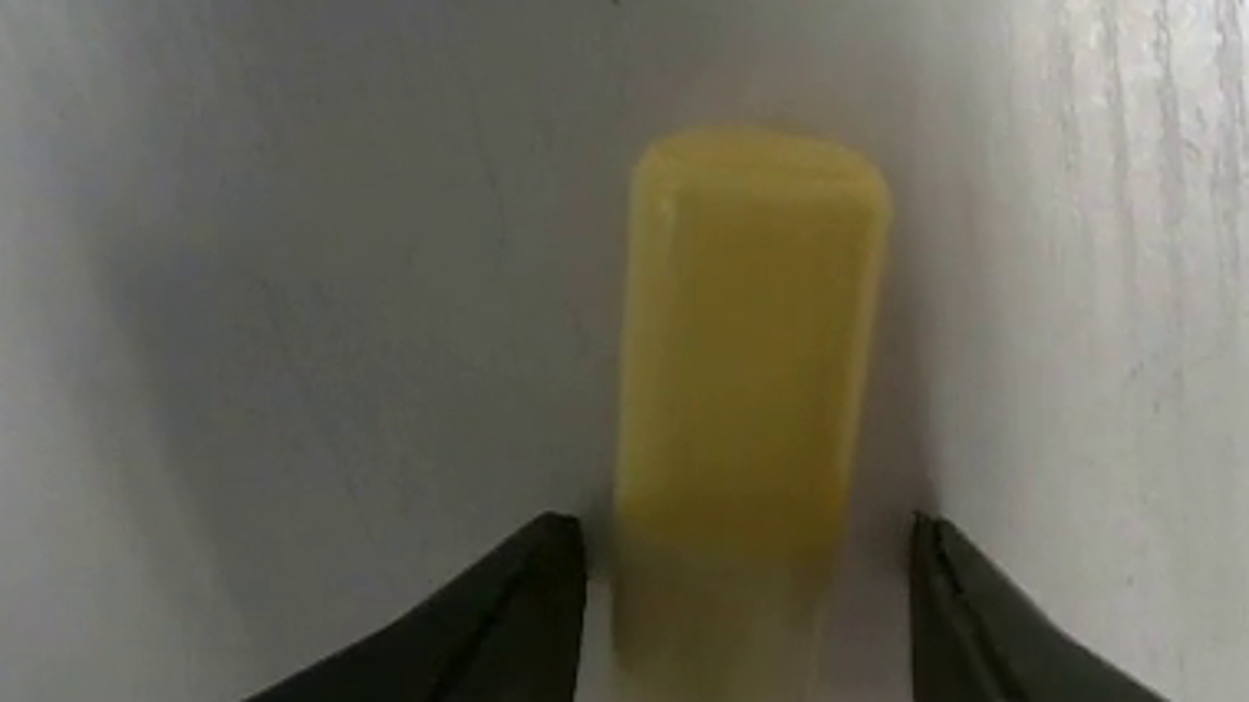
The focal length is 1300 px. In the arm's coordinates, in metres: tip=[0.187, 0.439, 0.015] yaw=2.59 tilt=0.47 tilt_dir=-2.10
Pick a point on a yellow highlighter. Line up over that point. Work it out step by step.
Yellow highlighter: pixel (756, 225)
Going straight down, the gripper lands at: (744, 545)
Offset right in the picture ≈ 0.002 m
Offset up in the picture ≈ 0.042 m
Picture right, in the arm's axes = (cos(yaw), sin(yaw)) = (cos(2.59), sin(2.59)) = (-0.852, 0.524)
Picture up, in the arm's axes = (-sin(yaw), cos(yaw)) = (-0.524, -0.852)
Move = offset right × picture right + offset up × picture up = 0.002 × (-0.852, 0.524) + 0.042 × (-0.524, -0.852) = (-0.024, -0.035) m
Target = tip + move = (0.187, 0.439) + (-0.024, -0.035) = (0.163, 0.404) m
Distance to move = √((-0.024)² + (-0.035)²) = 0.042 m
Lined up to begin with (within 0.02 m)? 0.042 ≥ 0.02, so no
